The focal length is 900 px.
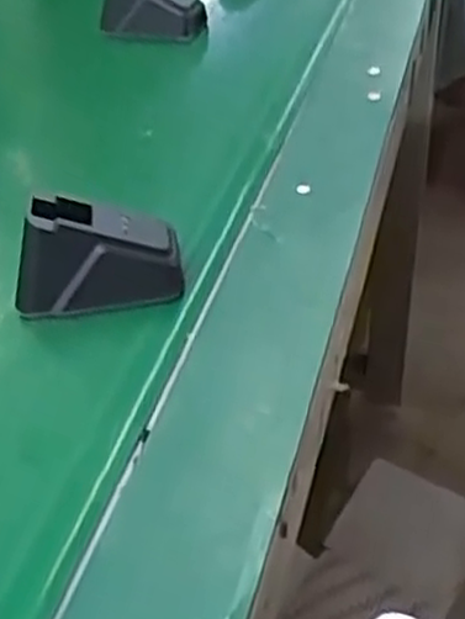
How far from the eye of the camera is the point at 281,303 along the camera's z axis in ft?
1.201

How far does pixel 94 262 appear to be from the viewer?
0.366m

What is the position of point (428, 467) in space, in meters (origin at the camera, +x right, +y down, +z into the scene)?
(0.282, 0.228, 1.296)

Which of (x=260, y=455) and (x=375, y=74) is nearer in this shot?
(x=260, y=455)

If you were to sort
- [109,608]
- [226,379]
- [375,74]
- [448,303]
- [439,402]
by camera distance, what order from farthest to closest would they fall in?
[448,303], [439,402], [375,74], [226,379], [109,608]

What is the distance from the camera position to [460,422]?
4.163ft

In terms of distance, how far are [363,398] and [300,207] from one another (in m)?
0.911

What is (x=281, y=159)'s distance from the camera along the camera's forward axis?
1.481ft

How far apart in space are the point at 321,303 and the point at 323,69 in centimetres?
23.8

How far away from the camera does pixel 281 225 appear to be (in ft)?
1.337

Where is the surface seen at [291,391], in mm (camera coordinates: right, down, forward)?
(22, 30, 333)

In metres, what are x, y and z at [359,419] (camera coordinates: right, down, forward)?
(0.184, 0.159, 1.303)

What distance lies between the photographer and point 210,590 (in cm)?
26.7

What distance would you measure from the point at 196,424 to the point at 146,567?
59 mm

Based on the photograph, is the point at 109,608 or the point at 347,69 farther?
the point at 347,69

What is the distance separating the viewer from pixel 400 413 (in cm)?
125.3

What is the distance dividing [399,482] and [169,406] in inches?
35.36

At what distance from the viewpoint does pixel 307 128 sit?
498 mm

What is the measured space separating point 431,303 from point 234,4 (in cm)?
78.8

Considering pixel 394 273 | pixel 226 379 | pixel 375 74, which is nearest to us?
pixel 226 379

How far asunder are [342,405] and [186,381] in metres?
0.981

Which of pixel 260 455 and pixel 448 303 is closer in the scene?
pixel 260 455

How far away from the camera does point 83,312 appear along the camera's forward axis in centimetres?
37.3
